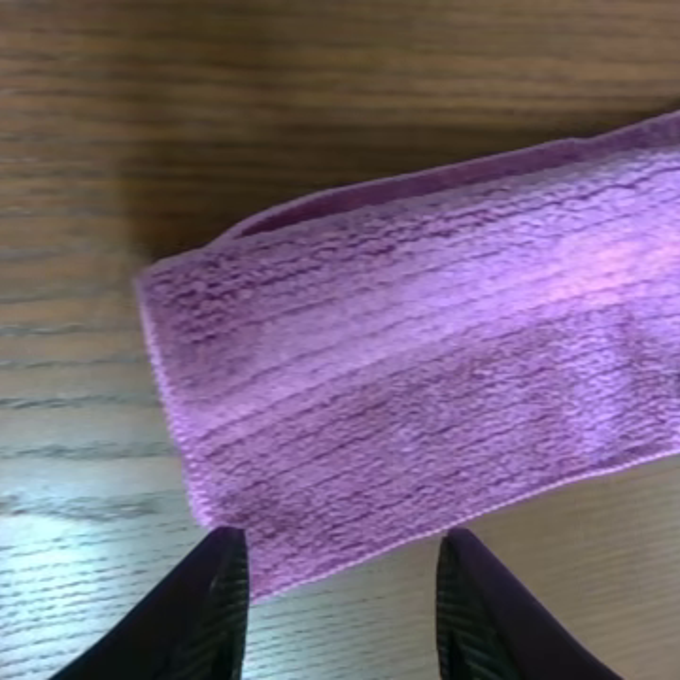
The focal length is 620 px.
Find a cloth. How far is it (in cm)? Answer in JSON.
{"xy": [473, 331], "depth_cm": 19.2}
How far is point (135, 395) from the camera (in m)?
0.184
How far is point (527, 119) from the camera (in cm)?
20.4
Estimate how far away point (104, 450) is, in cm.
18.4
